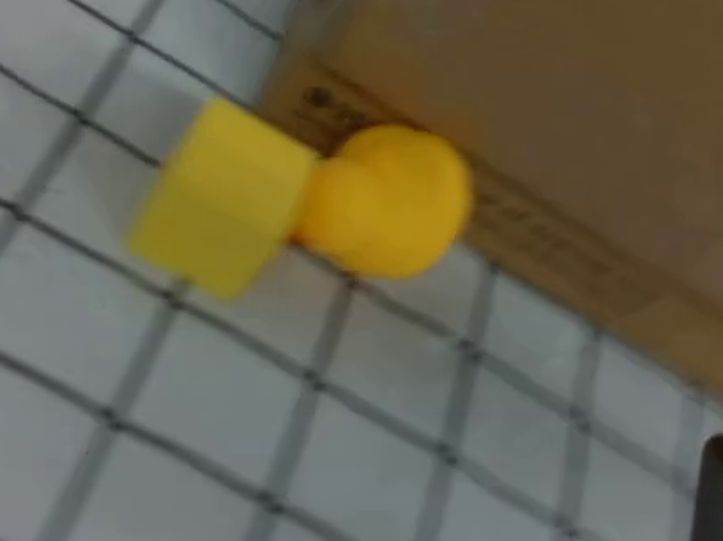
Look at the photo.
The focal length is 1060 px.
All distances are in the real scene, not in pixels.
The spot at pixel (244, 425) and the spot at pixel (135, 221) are 71 mm apart.
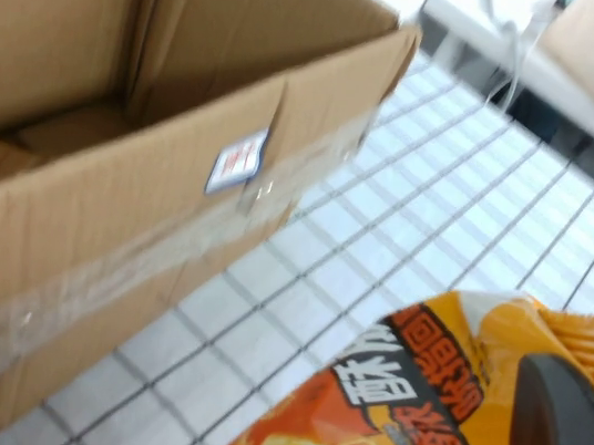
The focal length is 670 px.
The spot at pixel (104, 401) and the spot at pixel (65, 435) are 26 mm apart.
